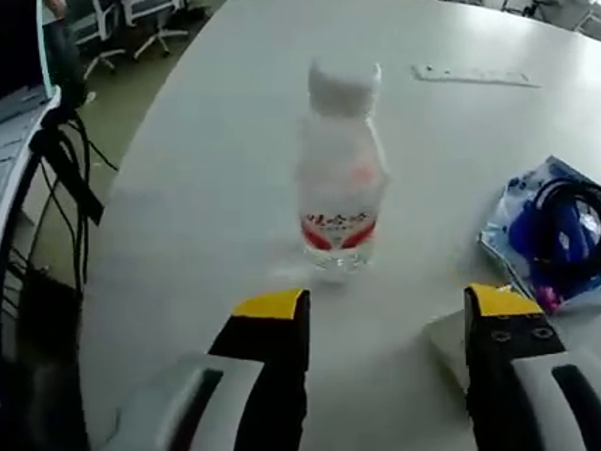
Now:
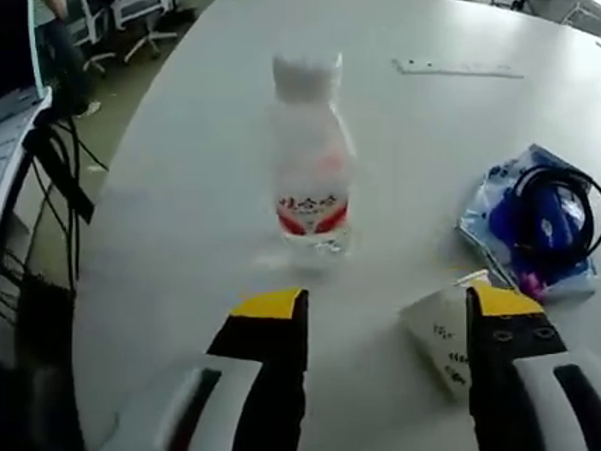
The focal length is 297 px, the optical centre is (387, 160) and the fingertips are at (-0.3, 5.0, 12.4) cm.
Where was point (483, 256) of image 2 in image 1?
[503, 269]
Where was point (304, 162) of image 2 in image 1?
[335, 173]
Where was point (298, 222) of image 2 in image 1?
[324, 238]
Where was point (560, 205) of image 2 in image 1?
[578, 219]
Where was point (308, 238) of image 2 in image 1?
[332, 252]
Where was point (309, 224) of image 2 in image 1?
[336, 239]
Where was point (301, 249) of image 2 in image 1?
[323, 262]
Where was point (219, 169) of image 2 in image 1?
[236, 173]
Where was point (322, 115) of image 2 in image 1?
[356, 128]
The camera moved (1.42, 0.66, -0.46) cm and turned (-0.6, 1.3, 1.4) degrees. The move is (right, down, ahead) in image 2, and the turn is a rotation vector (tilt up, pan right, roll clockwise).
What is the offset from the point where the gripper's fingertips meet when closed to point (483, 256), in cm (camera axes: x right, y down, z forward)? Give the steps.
In image 1: (503, 269)
Lens distortion: too large to triangulate
Estimated depth ≈ 23.4 cm
Right of the camera ≈ 8.2 cm
Down from the camera ≈ 8.1 cm
From the fingertips = (right, down, depth) − fingertips = (8.2, 8.1, 23.4) − (-0.3, 5.0, 12.4) = (8.5, 3.1, 11.0) cm
Between the fingers? no
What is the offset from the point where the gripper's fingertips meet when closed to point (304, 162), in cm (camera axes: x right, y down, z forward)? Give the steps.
In image 1: (335, 173)
Lens distortion: too large to triangulate
Estimated depth ≈ 14.5 cm
Right of the camera = (x − centre x) × depth ÷ focal length = (304 − 387) × 14.5 ÷ 297 = -4.1 cm
Down from the camera = (y − centre y) × depth ÷ focal length = (162 − 160) × 14.5 ÷ 297 = 0.1 cm
From the fingertips = (right, down, depth) − fingertips = (-4.1, 0.1, 14.5) − (-0.3, 5.0, 12.4) = (-3.8, -4.9, 2.1) cm
Between the fingers? no
